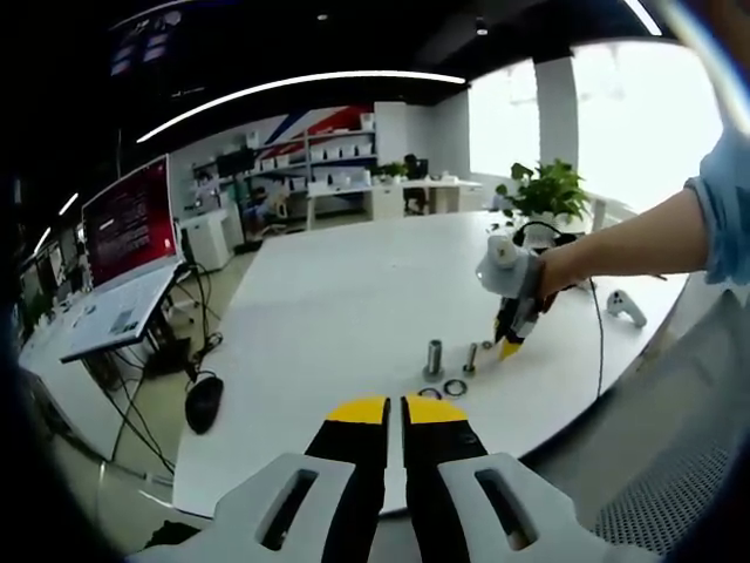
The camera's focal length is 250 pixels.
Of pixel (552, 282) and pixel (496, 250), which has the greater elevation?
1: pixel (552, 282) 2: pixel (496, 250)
2
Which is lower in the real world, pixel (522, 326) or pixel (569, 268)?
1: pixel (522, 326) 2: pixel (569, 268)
1
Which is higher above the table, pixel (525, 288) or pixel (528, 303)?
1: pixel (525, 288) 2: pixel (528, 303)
1
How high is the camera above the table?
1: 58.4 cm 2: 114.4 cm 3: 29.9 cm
3
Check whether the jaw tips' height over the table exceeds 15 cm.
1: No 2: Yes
2
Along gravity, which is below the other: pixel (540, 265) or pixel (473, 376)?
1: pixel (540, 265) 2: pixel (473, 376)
2
